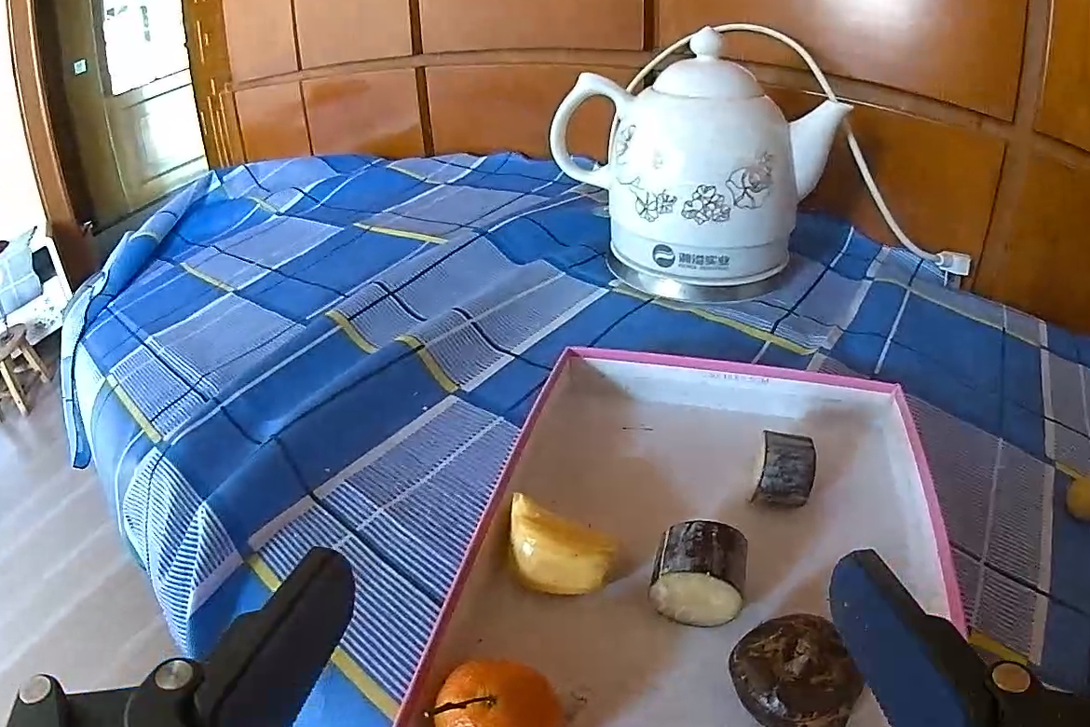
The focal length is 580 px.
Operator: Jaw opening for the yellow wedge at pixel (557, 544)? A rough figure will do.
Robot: Somewhere near 43 mm.
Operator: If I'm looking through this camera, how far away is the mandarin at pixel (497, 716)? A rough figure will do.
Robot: Roughly 149 mm from the viewpoint.
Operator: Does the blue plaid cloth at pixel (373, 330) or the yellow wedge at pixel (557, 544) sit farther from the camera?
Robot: Looks like the blue plaid cloth.
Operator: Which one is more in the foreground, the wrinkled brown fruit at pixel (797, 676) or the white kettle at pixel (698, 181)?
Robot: The nearer one is the wrinkled brown fruit.
